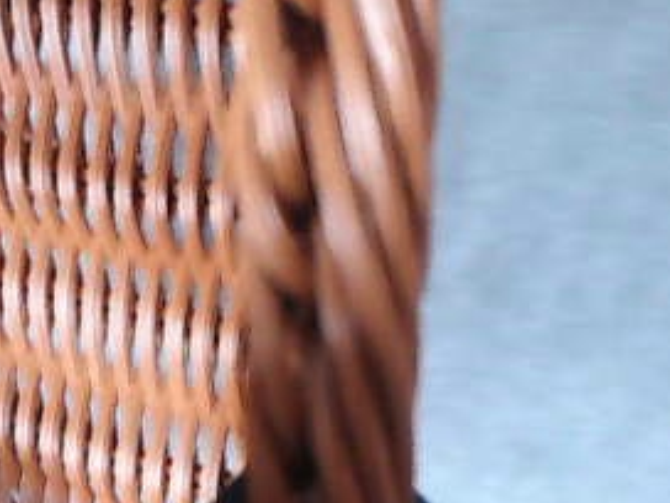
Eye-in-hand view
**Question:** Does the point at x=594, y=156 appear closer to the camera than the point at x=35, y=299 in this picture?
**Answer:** No.

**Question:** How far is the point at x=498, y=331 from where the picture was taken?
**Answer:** 31 cm, roughly.

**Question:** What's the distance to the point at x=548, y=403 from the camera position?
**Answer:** I'd estimate 30 cm.

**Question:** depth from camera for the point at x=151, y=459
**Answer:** 17 cm from the camera.

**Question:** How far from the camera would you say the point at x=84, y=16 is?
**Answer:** Estimated at 17 cm.

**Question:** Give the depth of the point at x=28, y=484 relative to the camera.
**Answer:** Estimated at 19 cm.

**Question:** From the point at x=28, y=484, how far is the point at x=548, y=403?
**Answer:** Roughly 16 cm.

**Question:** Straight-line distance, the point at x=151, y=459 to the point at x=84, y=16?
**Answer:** I get 7 cm.

